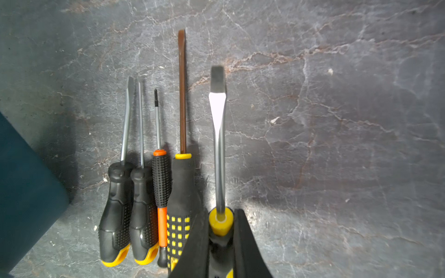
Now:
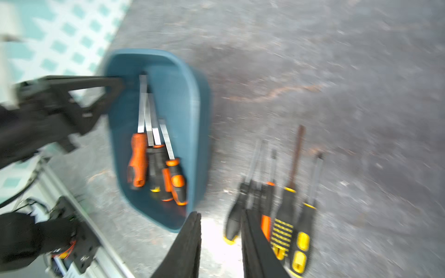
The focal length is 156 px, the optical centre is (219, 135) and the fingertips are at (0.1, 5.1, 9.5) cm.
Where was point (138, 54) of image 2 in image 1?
out of view
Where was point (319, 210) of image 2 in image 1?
[238, 177]
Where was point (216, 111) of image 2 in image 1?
[57, 43]
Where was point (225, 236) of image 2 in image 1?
[102, 259]
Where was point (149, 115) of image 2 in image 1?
out of view
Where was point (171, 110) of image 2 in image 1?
out of view
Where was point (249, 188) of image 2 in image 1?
[131, 169]
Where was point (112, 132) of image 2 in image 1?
out of view
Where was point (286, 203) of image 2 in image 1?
[178, 181]
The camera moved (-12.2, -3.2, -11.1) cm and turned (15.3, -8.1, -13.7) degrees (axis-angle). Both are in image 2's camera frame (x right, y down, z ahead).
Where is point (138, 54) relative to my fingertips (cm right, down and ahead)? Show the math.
Same point in image 1: out of view, so can't triangulate
Depth by eye ≈ 20.0 cm
Right of the camera ≈ -10.4 cm
Down from the camera ≈ -9.6 cm
Offset = (right, down, depth) - fingertips = (-10.4, -9.6, 20.0) - (0.1, 5.1, 9.5) = (-10.5, -14.7, 10.5) cm
Would the fingertips close on that exact spot? no
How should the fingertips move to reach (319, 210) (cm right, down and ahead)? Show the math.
Same point in image 1: (238, 177)
Lens distortion: small
Corrected for the turn = (238, 177) rotated by (-15.3, 8.1, 13.7) degrees = (247, 235)
Parallax in x = 247 - 319 = -72 px
Pixels from centre = 247 - 219 = 28 px
Depth = (focal length · move right - pixels from centre · move ahead) / parallax = (156 · (-12.2) - 28 · (-11.1)) / (-72) = (-1903.2 - (-310.8)) / (-72) = -1592.4 / (-72) = 22.1 cm
Right of the camera ≈ 14.2 cm
Down from the camera ≈ 10.1 cm
Offset = (right, down, depth) - fingertips = (14.2, 10.1, 22.1) - (0.1, 5.1, 9.5) = (14.1, 5.0, 12.6) cm
Would the fingertips close on that exact spot? no
